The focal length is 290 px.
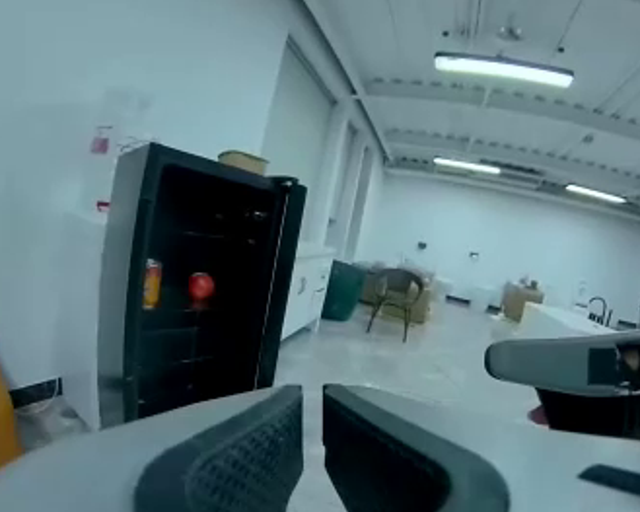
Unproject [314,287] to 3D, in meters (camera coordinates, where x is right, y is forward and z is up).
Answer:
(-0.046, 2.323, -0.250)

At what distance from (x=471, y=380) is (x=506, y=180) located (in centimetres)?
434.2

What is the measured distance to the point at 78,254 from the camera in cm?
91.6

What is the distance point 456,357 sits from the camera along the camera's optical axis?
2693 mm

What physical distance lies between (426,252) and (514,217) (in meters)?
1.831

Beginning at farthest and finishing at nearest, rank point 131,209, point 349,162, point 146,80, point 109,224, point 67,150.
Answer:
point 349,162 → point 146,80 → point 67,150 → point 109,224 → point 131,209

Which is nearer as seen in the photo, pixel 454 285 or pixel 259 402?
pixel 259 402

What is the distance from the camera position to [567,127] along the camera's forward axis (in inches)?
116.81

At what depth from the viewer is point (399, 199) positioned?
5413mm

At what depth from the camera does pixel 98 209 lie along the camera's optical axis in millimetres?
875

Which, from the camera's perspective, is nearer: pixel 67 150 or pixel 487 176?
pixel 67 150

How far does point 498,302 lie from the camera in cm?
506.3

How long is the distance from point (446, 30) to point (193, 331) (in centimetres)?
298.5

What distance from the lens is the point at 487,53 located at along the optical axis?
2.207m

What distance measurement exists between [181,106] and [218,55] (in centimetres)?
41.9

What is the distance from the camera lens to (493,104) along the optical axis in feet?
9.507

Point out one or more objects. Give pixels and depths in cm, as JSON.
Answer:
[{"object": "fridge", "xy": [197, 273], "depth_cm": 87.0}]

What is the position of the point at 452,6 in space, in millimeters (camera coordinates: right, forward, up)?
(1078, 1779, 1973)
